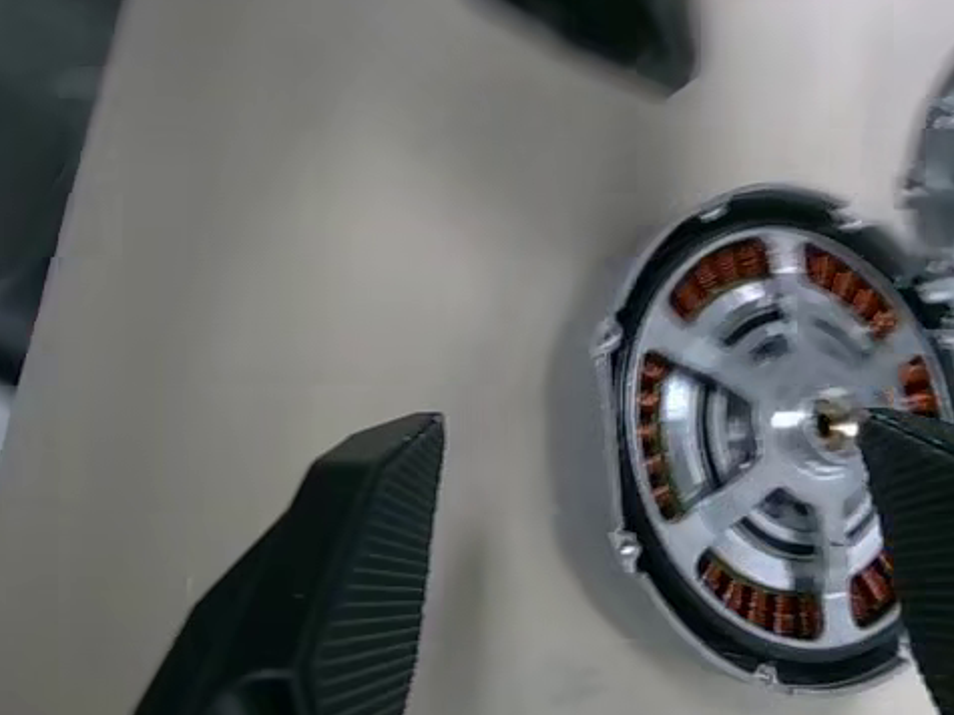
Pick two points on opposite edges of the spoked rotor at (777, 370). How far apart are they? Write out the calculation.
True size ~ 9.6 cm
Edges: (714, 661), (816, 196)
Size in pixels = sqrt((816 - 714)**2 + (661 - 196)**2) = 476 px
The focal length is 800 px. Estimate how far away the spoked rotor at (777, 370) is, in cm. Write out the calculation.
Depth = focal length * true size / size in pixels = 800 * 9.6 / 476 = 16.1 cm
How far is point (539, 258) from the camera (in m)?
0.161
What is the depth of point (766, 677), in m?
0.141
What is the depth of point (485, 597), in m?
0.144
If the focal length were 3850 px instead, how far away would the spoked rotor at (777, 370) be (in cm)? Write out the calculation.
Depth = focal length * true size / size in pixels = 3850 * 9.6 / 476 = 77.6 cm
